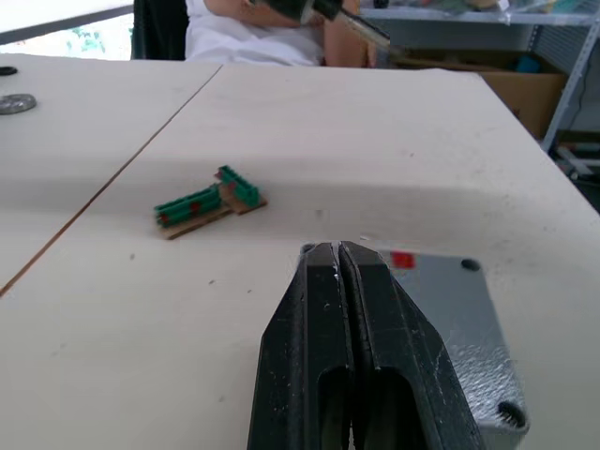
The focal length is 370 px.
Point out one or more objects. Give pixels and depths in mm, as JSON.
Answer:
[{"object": "person", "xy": [244, 37], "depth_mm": 850}, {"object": "lid", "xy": [449, 304], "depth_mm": 145}]

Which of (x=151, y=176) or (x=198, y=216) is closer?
(x=198, y=216)

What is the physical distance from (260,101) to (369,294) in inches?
17.07

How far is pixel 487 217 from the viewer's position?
27.6cm

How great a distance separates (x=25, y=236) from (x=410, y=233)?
26.9 cm

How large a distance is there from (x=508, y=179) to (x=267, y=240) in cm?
22.1

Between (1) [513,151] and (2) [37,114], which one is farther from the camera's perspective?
(2) [37,114]

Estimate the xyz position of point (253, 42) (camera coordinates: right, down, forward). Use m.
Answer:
(-0.106, -0.413, 0.843)

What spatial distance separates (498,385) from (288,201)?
19.9 centimetres

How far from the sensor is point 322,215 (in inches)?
10.88

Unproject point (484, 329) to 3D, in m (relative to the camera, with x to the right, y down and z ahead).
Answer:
(0.068, 0.039, 0.135)

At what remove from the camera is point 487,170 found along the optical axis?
1.091 ft

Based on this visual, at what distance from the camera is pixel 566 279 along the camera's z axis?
225mm

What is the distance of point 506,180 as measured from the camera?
1.047 ft

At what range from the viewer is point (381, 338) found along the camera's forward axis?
0.061m

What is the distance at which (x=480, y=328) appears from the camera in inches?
5.31

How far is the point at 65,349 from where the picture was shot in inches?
7.32

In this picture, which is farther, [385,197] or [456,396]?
[385,197]
